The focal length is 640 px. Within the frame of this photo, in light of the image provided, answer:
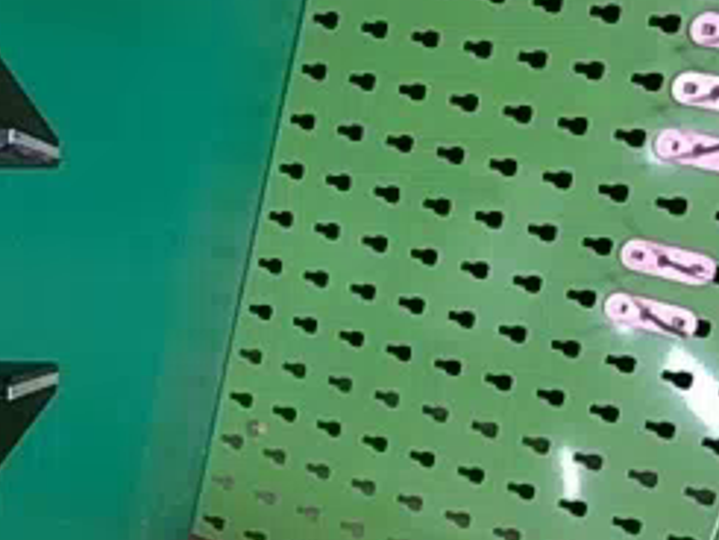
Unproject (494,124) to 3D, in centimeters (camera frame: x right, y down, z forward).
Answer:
(12.4, -13.4, 59.3)

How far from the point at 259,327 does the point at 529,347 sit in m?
0.272

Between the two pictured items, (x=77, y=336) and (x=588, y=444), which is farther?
(x=588, y=444)

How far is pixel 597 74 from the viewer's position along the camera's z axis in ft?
1.900

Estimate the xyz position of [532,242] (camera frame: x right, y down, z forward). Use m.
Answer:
(0.160, -0.026, 0.600)

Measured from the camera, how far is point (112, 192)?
410 millimetres

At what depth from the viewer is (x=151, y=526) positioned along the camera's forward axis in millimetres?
616

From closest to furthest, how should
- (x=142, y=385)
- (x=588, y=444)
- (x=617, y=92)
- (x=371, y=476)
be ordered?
(x=142, y=385) < (x=617, y=92) < (x=588, y=444) < (x=371, y=476)

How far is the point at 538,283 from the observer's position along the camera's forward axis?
2.030ft

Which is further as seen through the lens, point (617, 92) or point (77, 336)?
point (617, 92)

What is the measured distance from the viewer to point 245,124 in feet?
1.862

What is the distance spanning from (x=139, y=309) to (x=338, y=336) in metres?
0.228

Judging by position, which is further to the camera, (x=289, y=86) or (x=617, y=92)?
(x=289, y=86)

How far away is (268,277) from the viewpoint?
658 mm

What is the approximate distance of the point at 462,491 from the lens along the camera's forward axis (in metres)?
0.647

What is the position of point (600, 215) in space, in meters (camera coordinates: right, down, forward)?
(0.216, -0.049, 0.585)

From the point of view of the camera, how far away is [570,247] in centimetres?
59.4

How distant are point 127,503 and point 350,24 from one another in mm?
491

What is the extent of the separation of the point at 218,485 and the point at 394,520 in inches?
7.84

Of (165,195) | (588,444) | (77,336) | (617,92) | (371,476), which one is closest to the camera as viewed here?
(77,336)

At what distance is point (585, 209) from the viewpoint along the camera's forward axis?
586mm

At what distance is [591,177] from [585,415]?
0.222 metres

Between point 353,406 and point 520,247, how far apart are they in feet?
0.761
